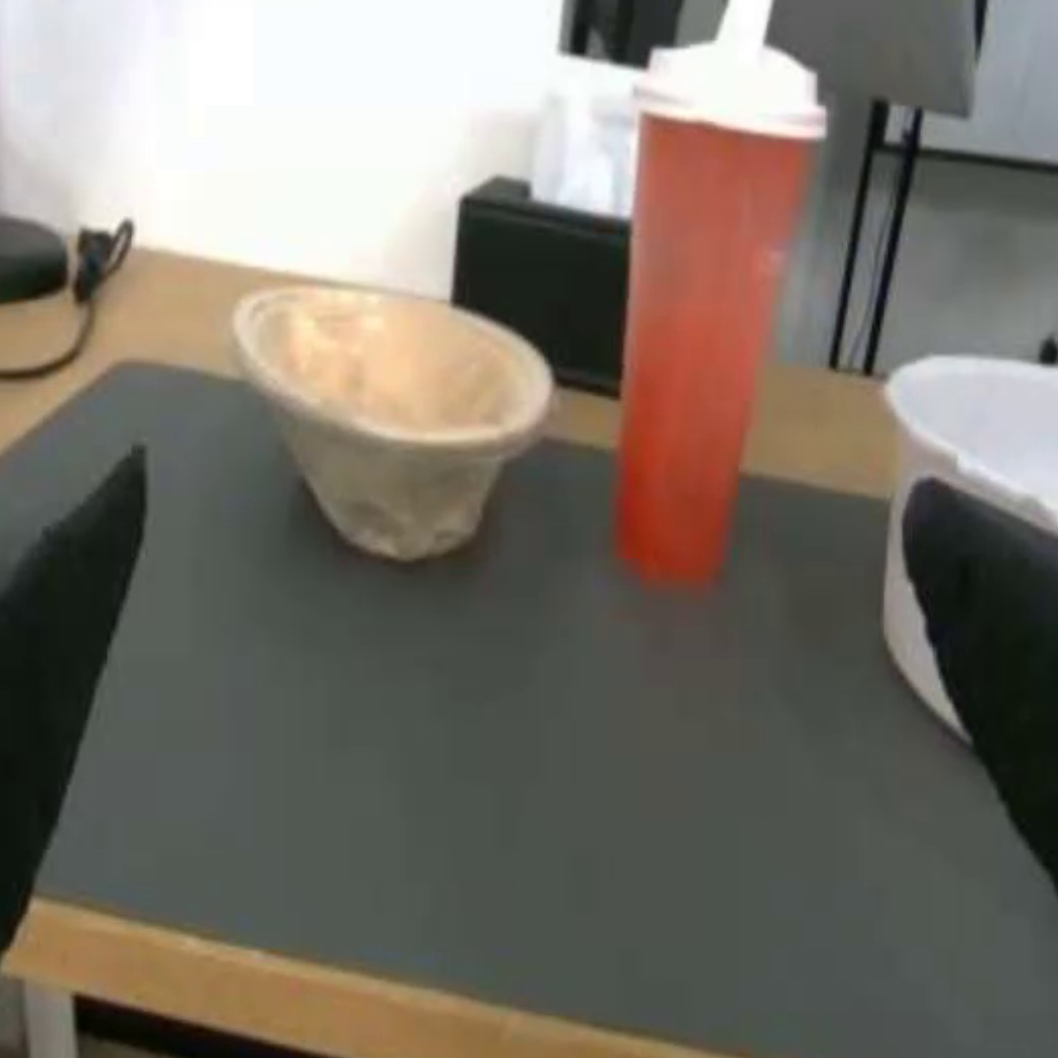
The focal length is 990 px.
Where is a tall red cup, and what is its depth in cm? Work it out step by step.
Pixel: (721, 189)
Opposite edges: (626, 339), (769, 350)
Size in the image = √((769 − 626)² + (350 − 339)²) = 143 px
Physical size ≈ 6.6 cm
Distance = focal length × physical size ÷ size in the image = 990 × 6.6 ÷ 143 = 45.7 cm
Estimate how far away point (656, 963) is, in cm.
29.0
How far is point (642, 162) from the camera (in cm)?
44.9
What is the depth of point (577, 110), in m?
0.764
